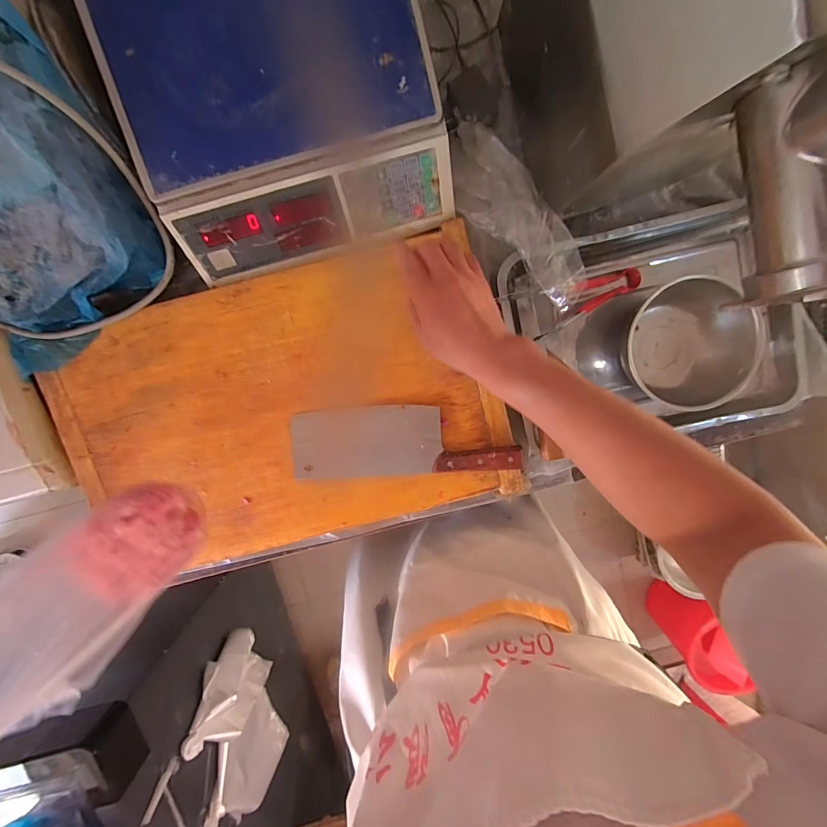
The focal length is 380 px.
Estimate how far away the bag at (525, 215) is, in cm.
47.3
